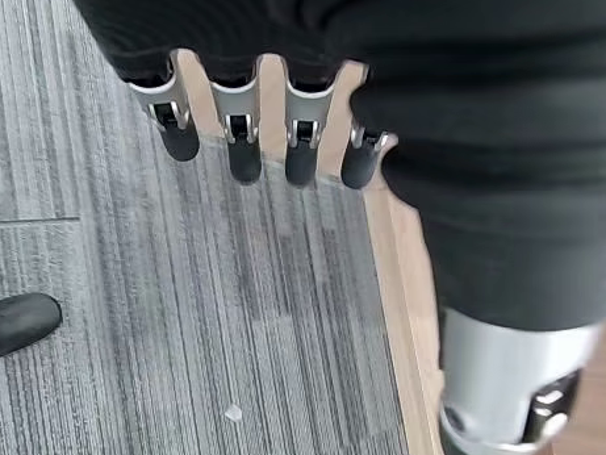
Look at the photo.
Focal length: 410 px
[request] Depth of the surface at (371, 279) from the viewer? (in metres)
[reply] 0.793 m.
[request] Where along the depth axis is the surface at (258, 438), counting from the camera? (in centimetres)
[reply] 60.7 cm.
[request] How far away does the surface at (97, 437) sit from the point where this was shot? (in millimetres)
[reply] 495 mm.
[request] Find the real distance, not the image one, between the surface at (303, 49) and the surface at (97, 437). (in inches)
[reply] 22.9 in.
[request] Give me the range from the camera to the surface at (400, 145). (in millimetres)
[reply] 73 mm.
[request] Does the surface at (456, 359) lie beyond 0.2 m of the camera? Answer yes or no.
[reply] No.
